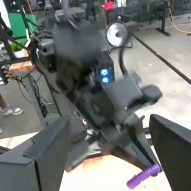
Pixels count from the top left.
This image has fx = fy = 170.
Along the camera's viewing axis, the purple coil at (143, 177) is 8.1 in out.
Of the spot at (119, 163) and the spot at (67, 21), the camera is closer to the spot at (67, 21).
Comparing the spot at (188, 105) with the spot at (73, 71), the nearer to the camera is the spot at (73, 71).
